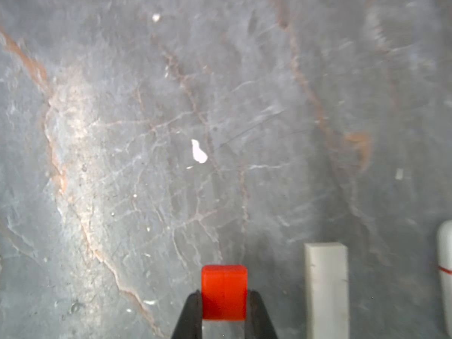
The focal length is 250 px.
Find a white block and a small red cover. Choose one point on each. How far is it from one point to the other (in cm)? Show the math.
White block: at (326, 256), depth ~ 12.1 cm
Small red cover: at (223, 278), depth ~ 9.1 cm
Difference in the image plane ~ 5.0 cm
Depth difference = 12.1 - 9.1 = 3.0 cm
Straight-line distance = sqrt(difference in the image plane**2 + depth difference**2) = sqrt(5.0**2 + 3.0**2) = 5.8 cm
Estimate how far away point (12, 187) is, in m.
0.118
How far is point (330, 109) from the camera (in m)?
0.130
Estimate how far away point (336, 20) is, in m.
0.131
